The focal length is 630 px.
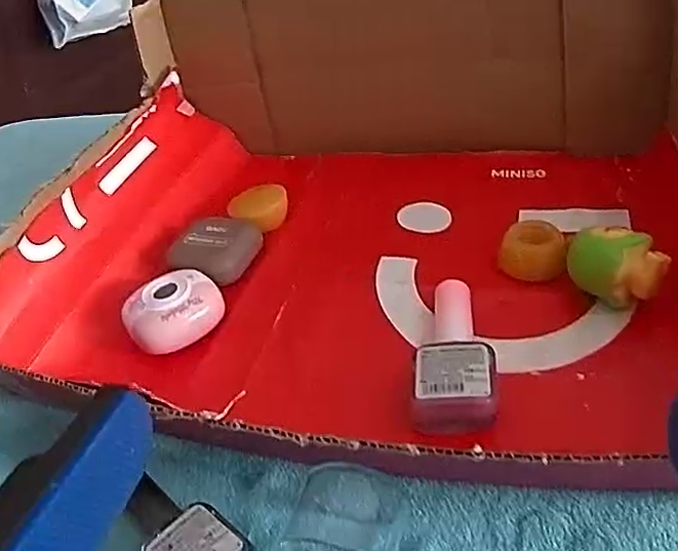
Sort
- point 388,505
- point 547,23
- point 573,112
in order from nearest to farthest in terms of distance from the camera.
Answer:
point 388,505
point 547,23
point 573,112

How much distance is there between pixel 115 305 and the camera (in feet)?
1.121

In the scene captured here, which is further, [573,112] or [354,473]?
[573,112]

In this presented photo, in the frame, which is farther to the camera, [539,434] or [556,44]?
[556,44]

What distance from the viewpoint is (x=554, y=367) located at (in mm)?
263

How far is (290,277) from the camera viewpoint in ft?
1.132

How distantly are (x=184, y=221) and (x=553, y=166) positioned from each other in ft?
0.803

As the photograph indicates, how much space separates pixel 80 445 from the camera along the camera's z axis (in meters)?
0.092

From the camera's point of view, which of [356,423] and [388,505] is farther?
[356,423]

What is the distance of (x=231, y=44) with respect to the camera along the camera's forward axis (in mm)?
423

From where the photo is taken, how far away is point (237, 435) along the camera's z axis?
22.6cm

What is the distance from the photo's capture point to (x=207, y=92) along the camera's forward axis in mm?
453

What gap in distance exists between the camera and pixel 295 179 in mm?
434

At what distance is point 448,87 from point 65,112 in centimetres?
96.9

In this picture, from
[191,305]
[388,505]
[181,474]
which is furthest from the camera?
[191,305]

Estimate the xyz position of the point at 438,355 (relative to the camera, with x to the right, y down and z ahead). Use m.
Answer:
(0.040, 0.033, 0.256)

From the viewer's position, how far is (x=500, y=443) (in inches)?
9.40

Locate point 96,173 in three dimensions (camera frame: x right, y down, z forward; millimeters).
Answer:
(-157, -62, 380)

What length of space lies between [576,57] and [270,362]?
0.258m

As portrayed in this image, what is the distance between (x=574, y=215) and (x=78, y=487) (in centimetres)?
32.3

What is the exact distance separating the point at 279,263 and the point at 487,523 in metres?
0.193

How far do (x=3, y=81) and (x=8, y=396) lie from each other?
0.858 m

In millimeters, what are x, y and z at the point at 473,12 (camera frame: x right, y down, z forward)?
(81, -162, 358)
